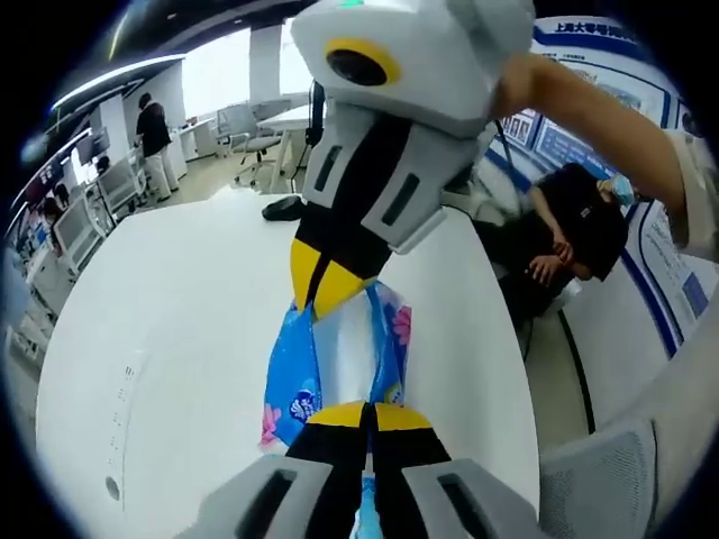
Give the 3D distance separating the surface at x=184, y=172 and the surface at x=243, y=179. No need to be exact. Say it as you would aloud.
one thousand three hundred seventy-five millimetres
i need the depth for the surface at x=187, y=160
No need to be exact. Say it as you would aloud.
two thousand six hundred twenty-seven millimetres
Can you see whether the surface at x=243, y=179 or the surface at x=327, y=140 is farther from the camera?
the surface at x=243, y=179
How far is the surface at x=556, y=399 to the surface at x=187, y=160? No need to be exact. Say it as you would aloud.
five thousand three hundred ninety millimetres
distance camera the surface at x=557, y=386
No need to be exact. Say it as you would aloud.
one thousand thirty-one millimetres
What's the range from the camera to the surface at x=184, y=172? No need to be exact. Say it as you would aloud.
two thousand three hundred forty-nine millimetres
